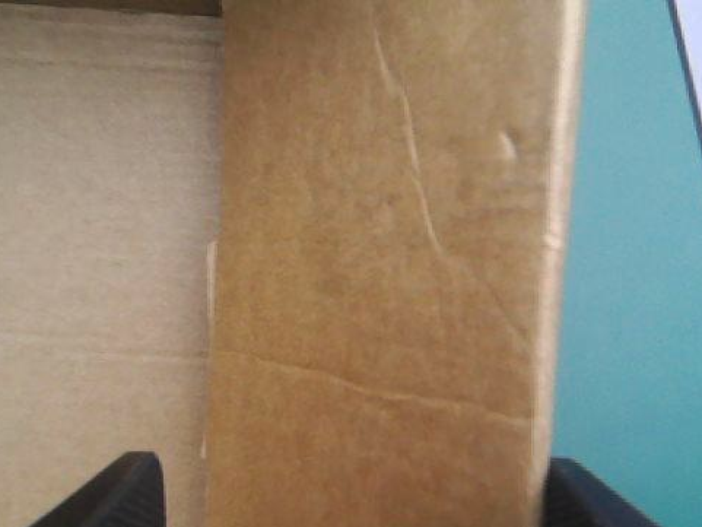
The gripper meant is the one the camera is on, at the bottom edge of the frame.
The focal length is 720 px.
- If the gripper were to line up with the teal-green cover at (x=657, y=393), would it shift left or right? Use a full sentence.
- For alignment with the teal-green cover at (x=657, y=393), the direction of travel is right.
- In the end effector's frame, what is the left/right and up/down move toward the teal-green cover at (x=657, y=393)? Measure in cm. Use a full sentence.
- To line the gripper up with the teal-green cover at (x=657, y=393) in its own frame, it should move 9.4 cm right and 2.6 cm down.
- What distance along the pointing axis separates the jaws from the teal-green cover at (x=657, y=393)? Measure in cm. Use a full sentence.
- Projected onto the approach axis, the distance from the fingertips to the teal-green cover at (x=657, y=393) comes to 9.3 cm.
